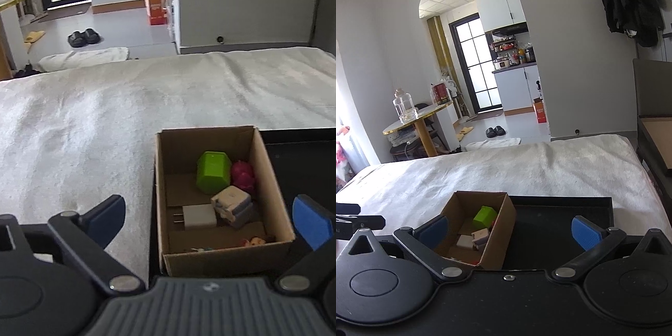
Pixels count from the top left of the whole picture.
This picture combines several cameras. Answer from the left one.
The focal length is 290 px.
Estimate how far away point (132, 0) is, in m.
2.500
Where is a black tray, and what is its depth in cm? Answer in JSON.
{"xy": [331, 158], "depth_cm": 49.1}
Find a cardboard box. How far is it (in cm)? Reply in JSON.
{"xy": [282, 205], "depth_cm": 31.9}
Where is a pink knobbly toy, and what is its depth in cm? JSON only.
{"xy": [244, 174], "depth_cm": 40.2}
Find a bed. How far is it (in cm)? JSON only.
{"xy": [66, 119], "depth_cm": 59.2}
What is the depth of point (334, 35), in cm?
155.1
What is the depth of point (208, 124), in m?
0.582
